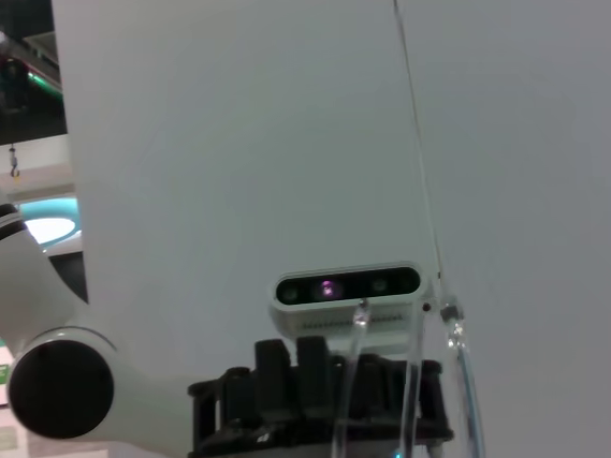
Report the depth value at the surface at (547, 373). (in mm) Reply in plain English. 672 millimeters, roughly.
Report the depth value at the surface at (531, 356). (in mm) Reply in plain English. 675 millimeters, roughly.
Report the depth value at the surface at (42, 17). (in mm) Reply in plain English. 2993 millimeters, roughly.
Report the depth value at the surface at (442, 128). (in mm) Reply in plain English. 712 millimeters, roughly.
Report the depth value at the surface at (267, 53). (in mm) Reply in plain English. 751 millimeters, roughly.
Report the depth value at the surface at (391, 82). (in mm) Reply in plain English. 727 millimeters, roughly.
